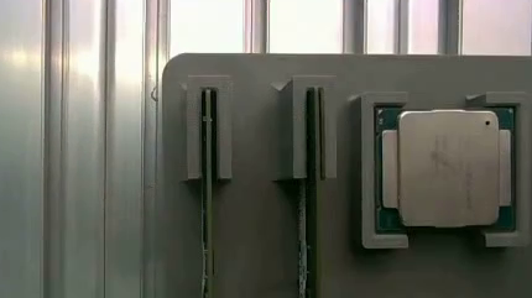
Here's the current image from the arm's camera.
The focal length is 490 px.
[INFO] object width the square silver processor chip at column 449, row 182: 3.7 centimeters.
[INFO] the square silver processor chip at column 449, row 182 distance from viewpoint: 17.8 centimeters.
